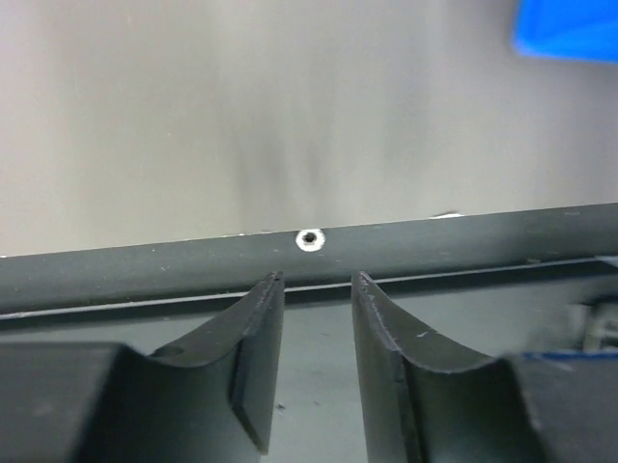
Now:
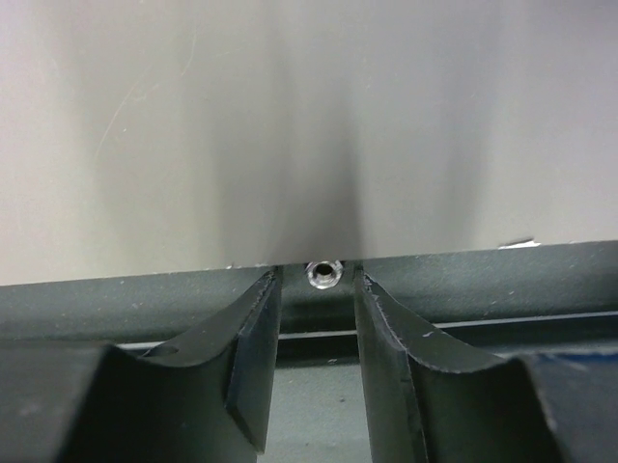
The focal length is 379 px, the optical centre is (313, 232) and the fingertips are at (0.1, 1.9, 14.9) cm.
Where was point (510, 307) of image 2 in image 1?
[445, 264]
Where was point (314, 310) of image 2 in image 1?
[302, 268]
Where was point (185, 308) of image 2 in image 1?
[203, 270]
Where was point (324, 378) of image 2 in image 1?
[309, 317]
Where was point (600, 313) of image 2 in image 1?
[506, 267]
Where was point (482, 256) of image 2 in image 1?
[422, 224]
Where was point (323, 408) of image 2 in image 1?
[308, 341]
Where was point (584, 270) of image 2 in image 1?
[496, 235]
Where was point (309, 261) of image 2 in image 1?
[299, 230]
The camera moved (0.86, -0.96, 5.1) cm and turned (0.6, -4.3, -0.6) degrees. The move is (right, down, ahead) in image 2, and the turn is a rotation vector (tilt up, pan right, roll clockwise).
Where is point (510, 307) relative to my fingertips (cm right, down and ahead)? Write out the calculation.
Match in image 1: (445, 264)
Lens distortion: small
Corrected for the turn = (445, 264) rotated by (-0.6, 4.3, 0.6) degrees = (478, 271)
Parallax in y = 271 - 307 = -36 px
Pixels from centre = 271 - 232 = 39 px
Depth = (focal length * move down - pixels from centre * move ahead) / parallax = (379 * (-0.96) - 39 * 5.1) / (-36) = (-363.84 - 198.9) / (-36) = -562.74 / (-36) = 15.6 cm
Right of the camera = (x - centre x) * depth / focal length = (510 - 313) * 15.6 / 379 = 8.1 cm
Down from the camera = (y - centre y) * depth / focal length = (307 - 232) * 15.6 / 379 = 3.1 cm
From the fingertips = (right, down, depth) - fingertips = (8.1, 3.1, 15.6) - (0.1, 1.9, 14.9) = (8.0, 1.2, 0.7) cm
Between the fingers? no
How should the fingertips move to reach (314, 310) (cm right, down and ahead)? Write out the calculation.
Match in image 1: (302, 268)
Lens distortion: small
Corrected for the turn = (302, 268) rotated by (-0.6, 4.3, 0.6) degrees = (330, 272)
Parallax in y = 272 - 310 = -38 px
Pixels from centre = 272 - 232 = 40 px
Depth = (focal length * move down - pixels from centre * move ahead) / parallax = (379 * (-0.96) - 40 * 5.1) / (-38) = (-363.84 - 204) / (-38) = -567.84 / (-38) = 14.9 cm
Right of the camera = (x - centre x) * depth / focal length = (314 - 313) * 14.9 / 379 = 0.0 cm
Down from the camera = (y - centre y) * depth / focal length = (310 - 232) * 14.9 / 379 = 3.1 cm
From the fingertips = (right, down, depth) - fingertips = (0.0, 3.1, 14.9) - (0.1, 1.9, 14.9) = (-0.1, 1.2, 0.0) cm
Between the fingers? yes
